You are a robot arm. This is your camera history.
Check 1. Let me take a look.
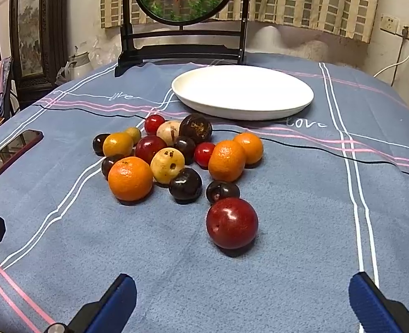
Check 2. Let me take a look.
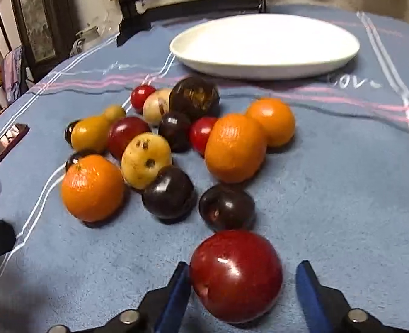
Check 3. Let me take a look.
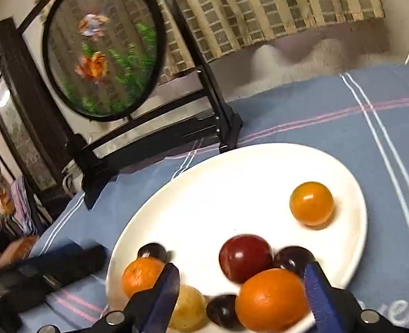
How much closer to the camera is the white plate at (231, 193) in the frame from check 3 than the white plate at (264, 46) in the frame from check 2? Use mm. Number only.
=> 49
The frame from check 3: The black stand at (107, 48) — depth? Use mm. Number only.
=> 403
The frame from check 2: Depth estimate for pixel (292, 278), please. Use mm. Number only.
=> 114
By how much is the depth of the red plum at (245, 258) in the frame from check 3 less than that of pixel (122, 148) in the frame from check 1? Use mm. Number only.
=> 136
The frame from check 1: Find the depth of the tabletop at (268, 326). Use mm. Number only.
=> 143
